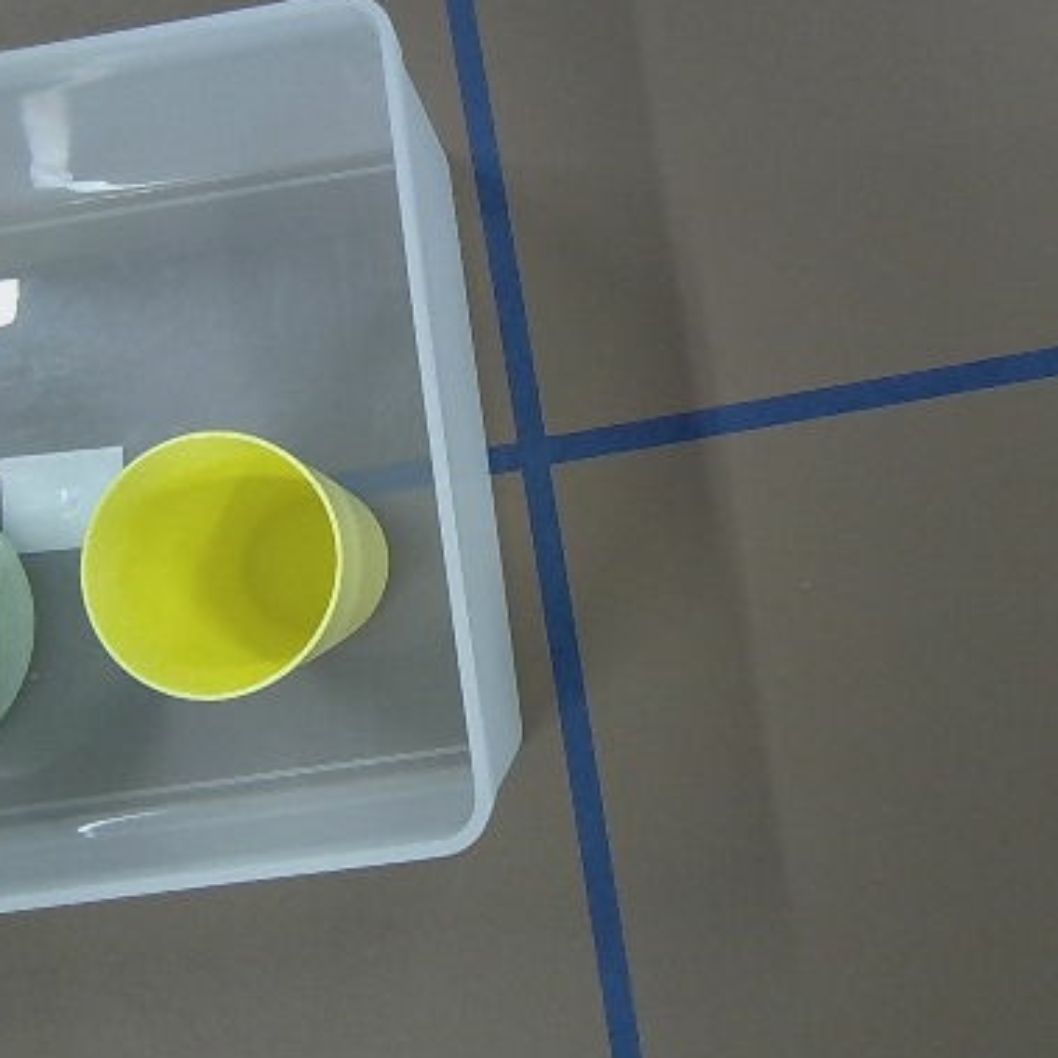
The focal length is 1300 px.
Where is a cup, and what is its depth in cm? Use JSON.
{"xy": [230, 562], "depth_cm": 43.9}
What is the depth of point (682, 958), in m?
0.429
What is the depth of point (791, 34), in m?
0.457
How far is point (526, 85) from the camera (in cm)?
46.1
